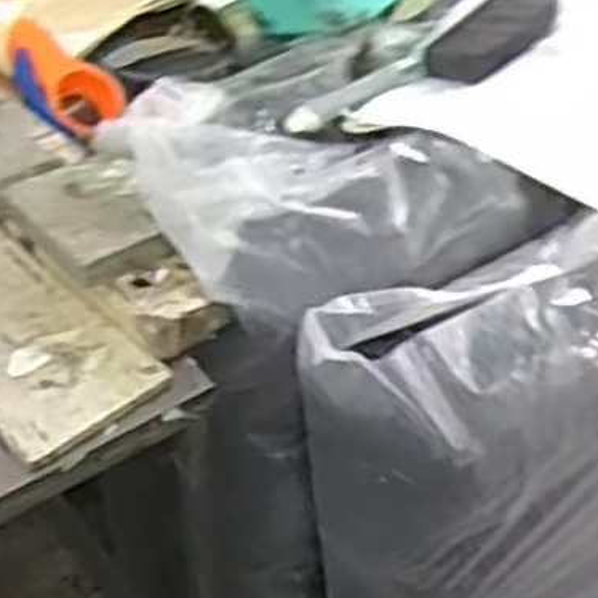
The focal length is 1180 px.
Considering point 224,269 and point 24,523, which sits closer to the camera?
point 224,269

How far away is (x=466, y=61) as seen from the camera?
1.383 m

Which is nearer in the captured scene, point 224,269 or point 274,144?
point 224,269

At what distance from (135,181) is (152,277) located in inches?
4.60

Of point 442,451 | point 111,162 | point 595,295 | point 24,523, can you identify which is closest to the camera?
point 442,451

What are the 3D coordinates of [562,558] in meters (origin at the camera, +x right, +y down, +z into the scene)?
(0.273, 0.269, 1.193)

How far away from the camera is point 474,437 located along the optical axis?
0.992m

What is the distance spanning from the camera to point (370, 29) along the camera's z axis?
143.3 cm

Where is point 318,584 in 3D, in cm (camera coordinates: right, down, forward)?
(2.2, 32.4, 131.5)

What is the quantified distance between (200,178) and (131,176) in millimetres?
80

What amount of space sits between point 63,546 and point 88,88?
2.528 ft

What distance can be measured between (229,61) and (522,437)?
68.2cm

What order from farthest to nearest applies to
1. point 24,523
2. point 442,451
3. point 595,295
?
point 24,523, point 595,295, point 442,451

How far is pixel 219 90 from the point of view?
1.341 meters

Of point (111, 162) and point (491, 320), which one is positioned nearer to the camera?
point (491, 320)

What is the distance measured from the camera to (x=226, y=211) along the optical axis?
3.735ft

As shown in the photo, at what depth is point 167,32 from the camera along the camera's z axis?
4.935 feet

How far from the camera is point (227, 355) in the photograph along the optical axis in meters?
1.163

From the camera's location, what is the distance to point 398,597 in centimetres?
114.3

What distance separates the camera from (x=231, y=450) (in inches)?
48.02

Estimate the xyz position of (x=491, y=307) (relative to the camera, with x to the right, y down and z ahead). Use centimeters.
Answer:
(17.4, 0.8, 105.7)

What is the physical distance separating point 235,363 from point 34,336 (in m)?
0.195

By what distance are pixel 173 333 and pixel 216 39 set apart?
1.717 feet
